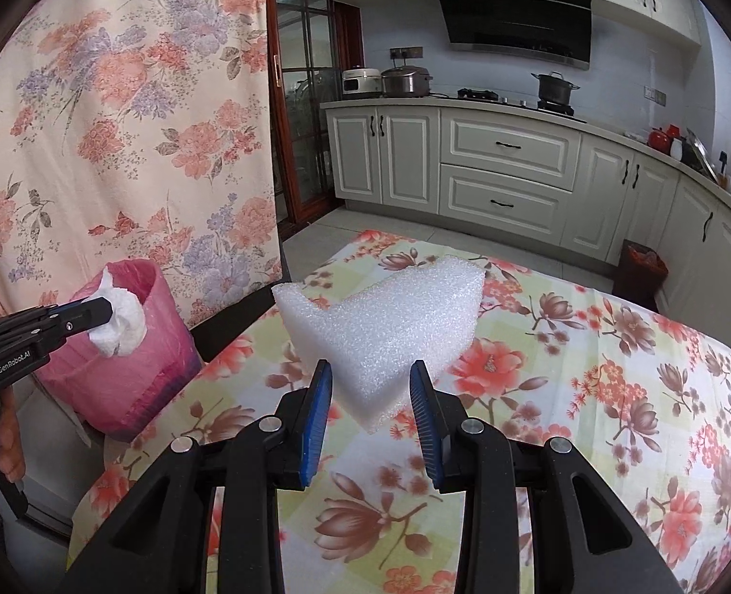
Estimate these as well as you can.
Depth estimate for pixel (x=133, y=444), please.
208 millimeters
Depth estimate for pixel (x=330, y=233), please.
1822 millimeters
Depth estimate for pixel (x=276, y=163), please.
1771 millimeters
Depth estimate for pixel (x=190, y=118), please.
405 millimeters
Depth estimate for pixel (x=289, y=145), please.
1670 millimeters
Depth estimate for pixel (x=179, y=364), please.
298 millimeters
